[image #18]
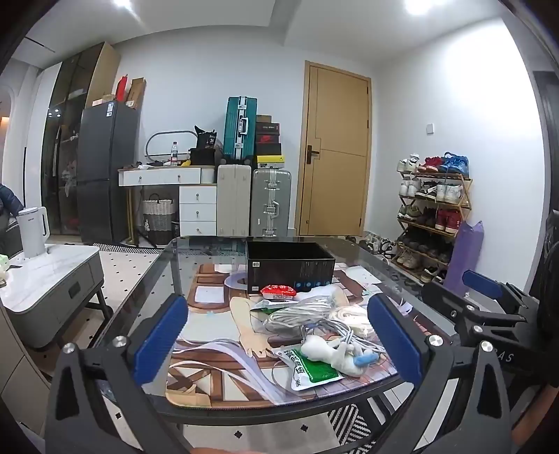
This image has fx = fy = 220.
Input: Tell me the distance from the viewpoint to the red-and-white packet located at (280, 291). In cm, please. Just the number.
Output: 35.5
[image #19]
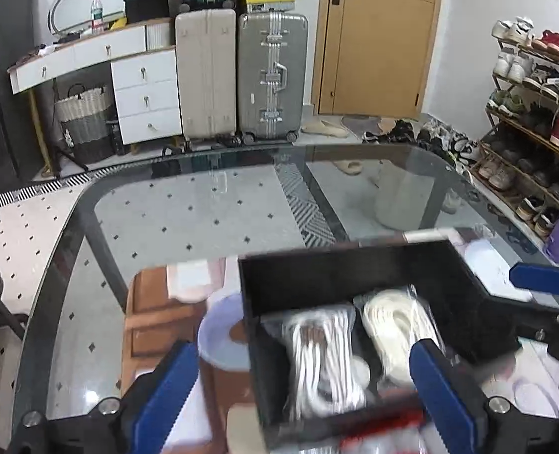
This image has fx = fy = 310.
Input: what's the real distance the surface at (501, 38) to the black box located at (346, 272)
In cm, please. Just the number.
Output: 171.5
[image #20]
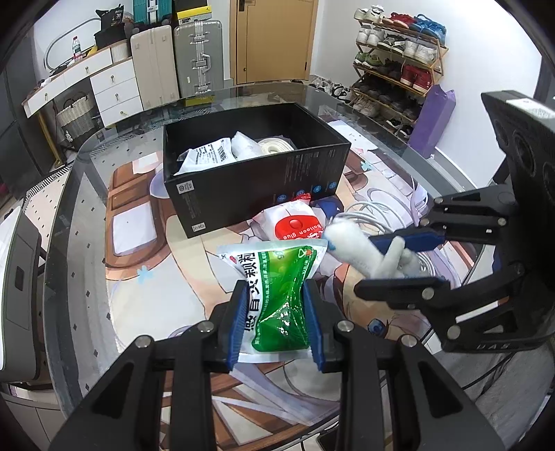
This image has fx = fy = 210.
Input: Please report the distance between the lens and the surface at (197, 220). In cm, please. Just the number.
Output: 18.6
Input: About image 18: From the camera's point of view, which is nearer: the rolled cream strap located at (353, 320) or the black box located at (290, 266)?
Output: rolled cream strap
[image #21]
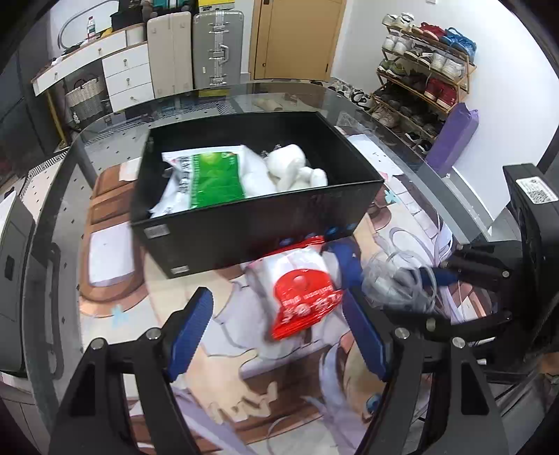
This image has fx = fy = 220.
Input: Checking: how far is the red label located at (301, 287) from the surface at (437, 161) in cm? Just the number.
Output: 139.7
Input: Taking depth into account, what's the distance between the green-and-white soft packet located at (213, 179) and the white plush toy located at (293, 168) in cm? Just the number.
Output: 6.5
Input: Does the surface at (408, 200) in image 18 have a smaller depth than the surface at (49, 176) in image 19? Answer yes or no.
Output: no
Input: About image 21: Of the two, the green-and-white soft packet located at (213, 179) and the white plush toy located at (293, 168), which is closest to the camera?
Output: green-and-white soft packet
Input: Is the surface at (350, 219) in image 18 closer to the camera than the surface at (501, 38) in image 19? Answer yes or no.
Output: no
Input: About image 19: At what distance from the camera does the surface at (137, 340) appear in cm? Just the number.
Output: 23.0
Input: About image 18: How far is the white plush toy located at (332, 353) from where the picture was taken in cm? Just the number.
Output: 22.6
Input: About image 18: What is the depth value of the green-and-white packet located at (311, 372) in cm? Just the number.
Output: 21.0
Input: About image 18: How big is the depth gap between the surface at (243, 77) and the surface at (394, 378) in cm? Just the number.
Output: 173.4
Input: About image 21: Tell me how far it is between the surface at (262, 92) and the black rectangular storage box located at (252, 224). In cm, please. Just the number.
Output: 52.0
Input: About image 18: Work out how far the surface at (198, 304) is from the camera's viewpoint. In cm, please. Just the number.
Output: 34.8
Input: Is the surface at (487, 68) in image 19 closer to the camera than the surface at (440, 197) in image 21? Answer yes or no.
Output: no
